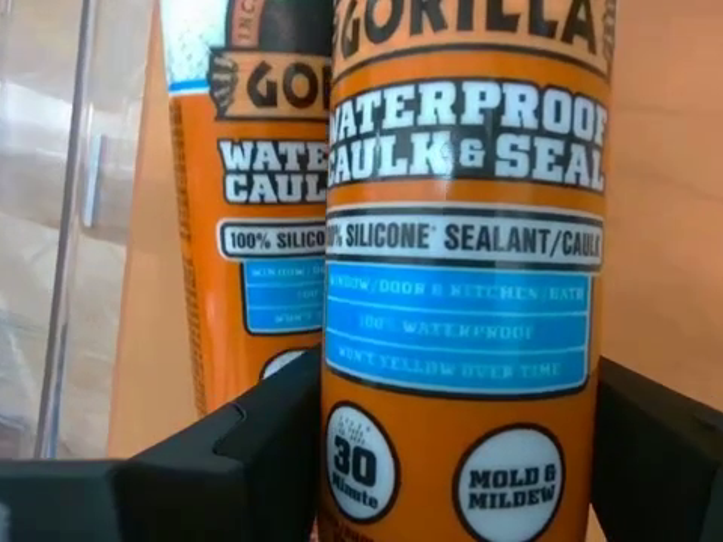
camera to the Gorilla sealant tube at (461, 258) distance pls
=> 6.7 centimeters
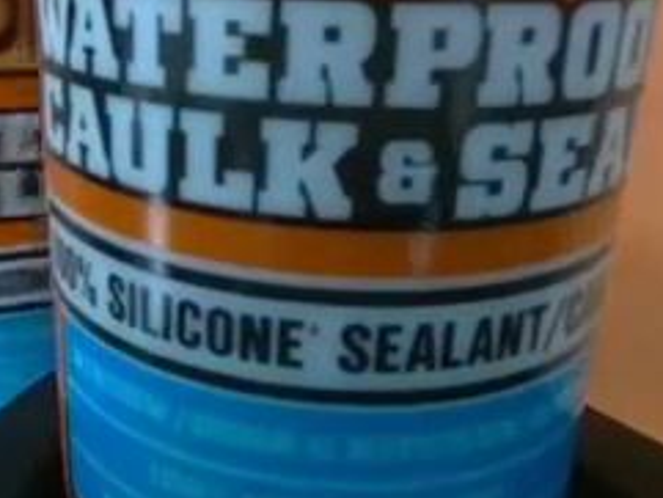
camera to pixel (180, 323) distance pls
=> 6.1 centimeters
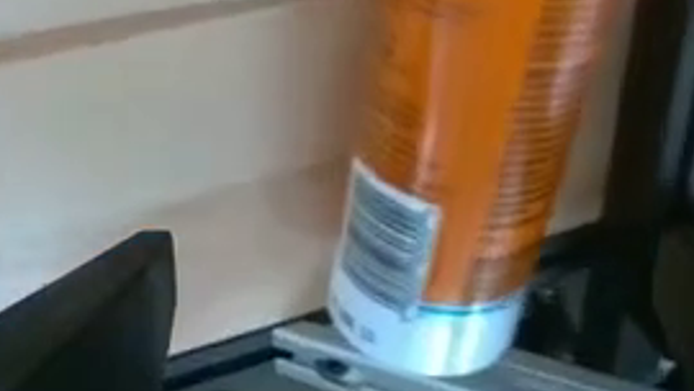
camera to pixel (600, 160) distance pls
=> 27.6 centimeters
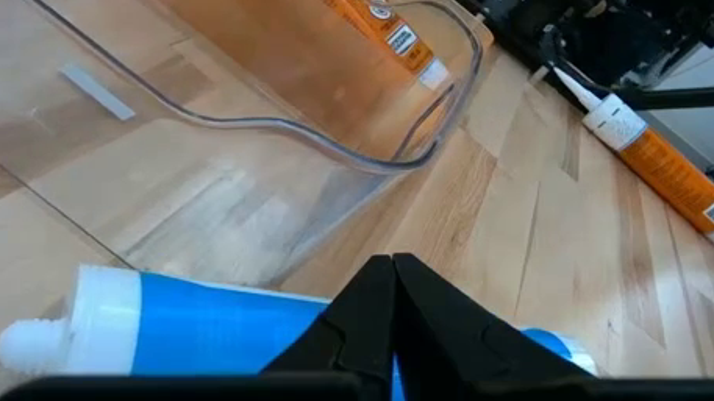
camera to the paired blue tubes at (207, 336) distance pls
=> 15.1 centimeters
